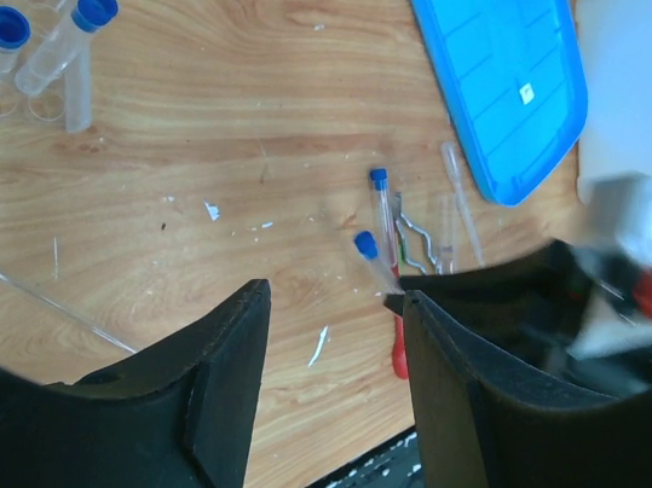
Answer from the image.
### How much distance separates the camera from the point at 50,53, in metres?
0.216m.

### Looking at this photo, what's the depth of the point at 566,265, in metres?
Roughly 0.235m.

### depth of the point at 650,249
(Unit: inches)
The point at 650,249 sits about 6.9in away.

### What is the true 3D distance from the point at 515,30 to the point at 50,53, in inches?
I get 17.5in.

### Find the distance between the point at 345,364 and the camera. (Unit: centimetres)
Close to 39.1cm.

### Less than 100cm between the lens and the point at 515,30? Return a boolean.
true

